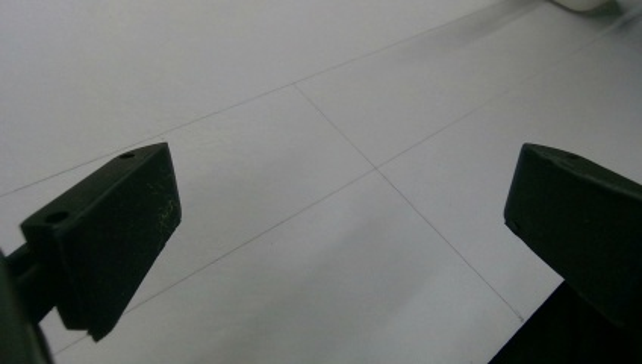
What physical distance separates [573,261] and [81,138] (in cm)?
23.9

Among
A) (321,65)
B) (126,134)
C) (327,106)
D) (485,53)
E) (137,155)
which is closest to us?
(137,155)

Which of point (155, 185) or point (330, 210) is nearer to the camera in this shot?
point (155, 185)

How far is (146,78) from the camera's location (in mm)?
231

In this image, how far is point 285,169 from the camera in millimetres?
197

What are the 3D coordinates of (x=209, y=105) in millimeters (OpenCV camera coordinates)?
(-75, -52, 221)

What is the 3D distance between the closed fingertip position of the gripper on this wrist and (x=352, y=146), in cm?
10.7

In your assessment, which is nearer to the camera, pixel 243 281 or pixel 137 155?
pixel 137 155

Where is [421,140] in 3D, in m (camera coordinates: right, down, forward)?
(0.067, -0.028, 0.220)

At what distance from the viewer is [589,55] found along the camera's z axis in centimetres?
29.8

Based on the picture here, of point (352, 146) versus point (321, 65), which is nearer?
point (352, 146)

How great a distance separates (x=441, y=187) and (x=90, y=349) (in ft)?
0.630

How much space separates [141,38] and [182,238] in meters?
0.182

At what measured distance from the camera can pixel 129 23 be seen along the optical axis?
26.6cm

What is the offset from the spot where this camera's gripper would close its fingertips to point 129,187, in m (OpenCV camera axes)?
(-0.045, 0.006, -0.038)

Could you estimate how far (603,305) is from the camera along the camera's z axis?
0.063 m

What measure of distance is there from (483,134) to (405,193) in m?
0.082

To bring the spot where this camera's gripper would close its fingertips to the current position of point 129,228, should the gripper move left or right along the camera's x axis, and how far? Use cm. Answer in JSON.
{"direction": "left", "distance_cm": 4.5}

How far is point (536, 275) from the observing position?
172 millimetres

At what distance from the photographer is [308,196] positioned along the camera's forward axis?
0.187m

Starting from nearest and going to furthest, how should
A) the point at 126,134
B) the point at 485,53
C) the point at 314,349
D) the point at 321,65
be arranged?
1. the point at 314,349
2. the point at 126,134
3. the point at 321,65
4. the point at 485,53

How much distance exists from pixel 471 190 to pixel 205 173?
0.159 metres

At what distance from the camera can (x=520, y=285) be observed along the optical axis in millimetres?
168

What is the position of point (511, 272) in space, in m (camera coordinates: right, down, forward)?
(0.100, 0.047, 0.172)

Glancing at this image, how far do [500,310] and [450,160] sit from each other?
9.3 cm

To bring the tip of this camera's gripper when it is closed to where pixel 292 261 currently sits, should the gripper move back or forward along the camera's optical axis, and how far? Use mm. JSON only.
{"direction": "forward", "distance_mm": 57}

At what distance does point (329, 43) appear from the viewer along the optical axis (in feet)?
0.902
